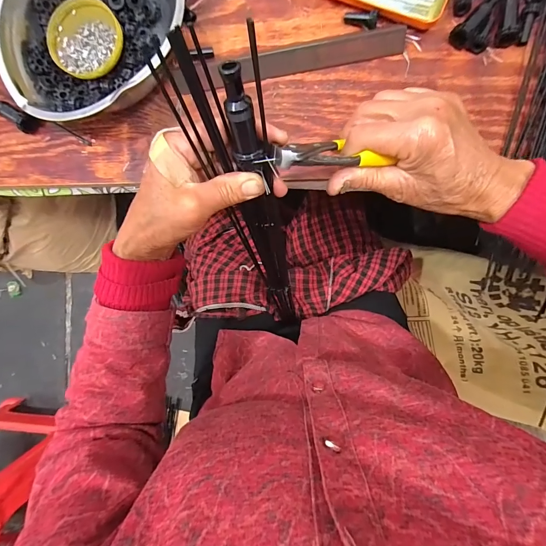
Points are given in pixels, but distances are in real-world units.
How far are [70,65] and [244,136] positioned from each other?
0.300 meters

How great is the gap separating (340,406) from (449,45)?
16.29 inches

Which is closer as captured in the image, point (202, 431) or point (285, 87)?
point (202, 431)

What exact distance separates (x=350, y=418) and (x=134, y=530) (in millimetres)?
144

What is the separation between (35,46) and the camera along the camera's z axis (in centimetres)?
36.4

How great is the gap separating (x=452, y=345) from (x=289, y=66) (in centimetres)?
75.9

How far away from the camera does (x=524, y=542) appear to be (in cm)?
15.2

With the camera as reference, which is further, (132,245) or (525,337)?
(525,337)

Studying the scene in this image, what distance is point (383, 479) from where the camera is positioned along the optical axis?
0.613 feet

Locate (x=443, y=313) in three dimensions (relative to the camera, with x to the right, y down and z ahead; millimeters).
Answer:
(436, 102, 847)

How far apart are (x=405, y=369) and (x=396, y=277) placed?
0.577ft

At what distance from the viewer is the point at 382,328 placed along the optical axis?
496 mm

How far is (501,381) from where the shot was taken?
741 millimetres

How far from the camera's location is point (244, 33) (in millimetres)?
386

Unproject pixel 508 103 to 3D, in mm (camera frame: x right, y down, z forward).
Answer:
(268, -194, 371)

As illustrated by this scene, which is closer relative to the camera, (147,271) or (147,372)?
(147,271)

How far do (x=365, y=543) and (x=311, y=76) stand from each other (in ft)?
1.391

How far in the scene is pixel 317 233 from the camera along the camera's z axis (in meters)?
0.599

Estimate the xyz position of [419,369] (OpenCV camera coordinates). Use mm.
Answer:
(197, 129, 447)

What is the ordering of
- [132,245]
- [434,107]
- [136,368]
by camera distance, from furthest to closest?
[136,368] → [132,245] → [434,107]

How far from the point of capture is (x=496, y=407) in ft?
2.430

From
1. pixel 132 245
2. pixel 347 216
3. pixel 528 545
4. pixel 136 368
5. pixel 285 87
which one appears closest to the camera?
pixel 528 545

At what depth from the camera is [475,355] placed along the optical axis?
793 mm
